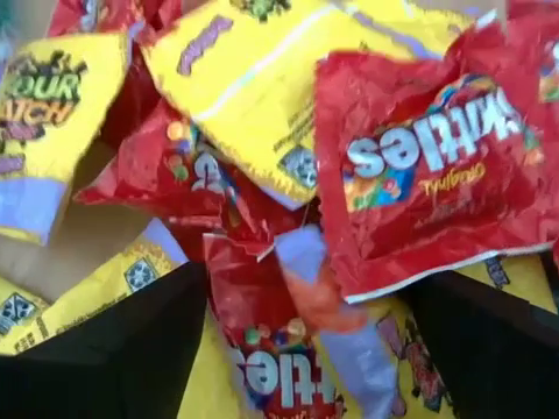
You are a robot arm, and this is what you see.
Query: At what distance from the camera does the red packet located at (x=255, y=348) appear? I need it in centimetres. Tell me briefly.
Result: It's 10 cm away.
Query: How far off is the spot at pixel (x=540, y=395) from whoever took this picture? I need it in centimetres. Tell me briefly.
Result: Maybe 6 cm.
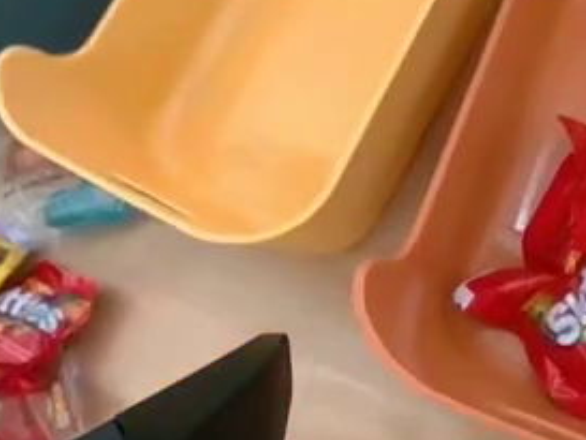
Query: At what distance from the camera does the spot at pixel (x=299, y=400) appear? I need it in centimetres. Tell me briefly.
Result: It's 28 cm away.
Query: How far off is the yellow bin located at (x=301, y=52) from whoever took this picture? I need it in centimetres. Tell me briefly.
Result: Maybe 32 cm.
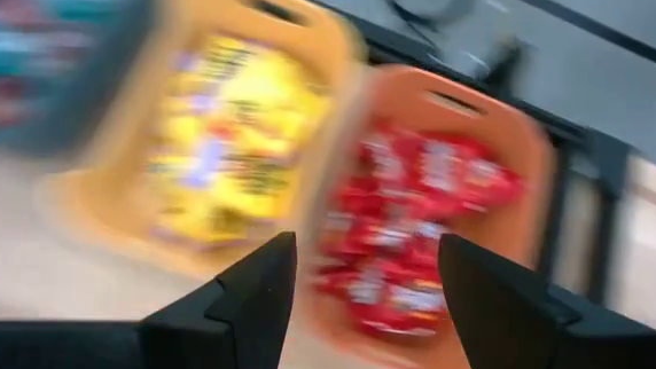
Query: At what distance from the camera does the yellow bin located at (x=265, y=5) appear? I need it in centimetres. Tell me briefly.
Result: It's 29 cm away.
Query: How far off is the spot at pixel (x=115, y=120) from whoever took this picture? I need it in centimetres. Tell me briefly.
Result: Maybe 31 cm.
